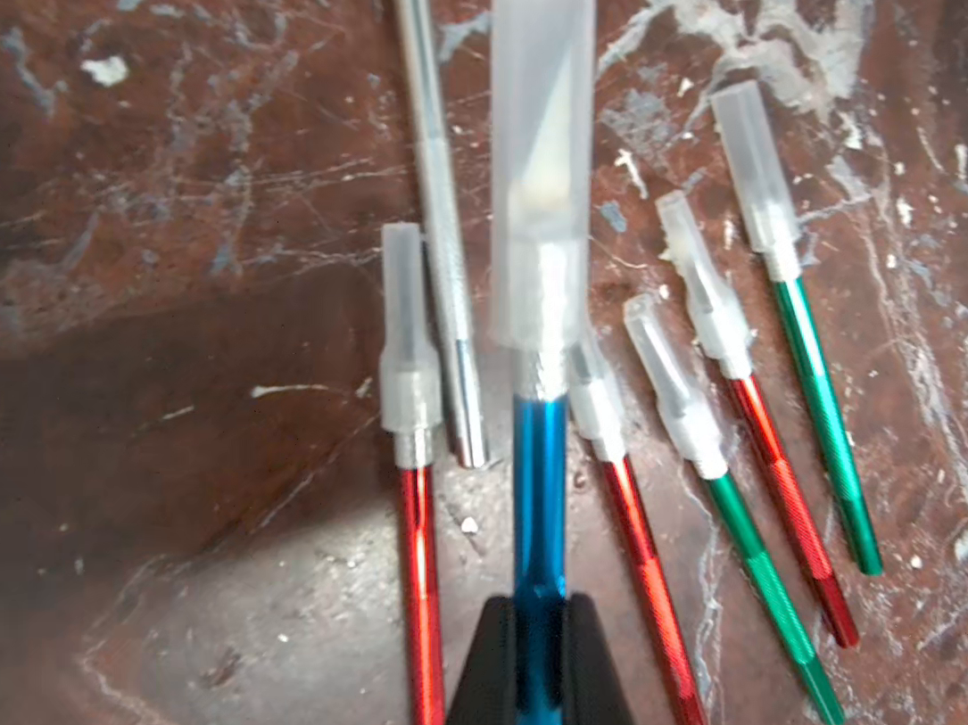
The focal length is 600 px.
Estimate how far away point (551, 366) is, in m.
0.076
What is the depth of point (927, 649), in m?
0.204
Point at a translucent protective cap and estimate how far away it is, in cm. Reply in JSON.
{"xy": [740, 112], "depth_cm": 15.0}
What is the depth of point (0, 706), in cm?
11.2
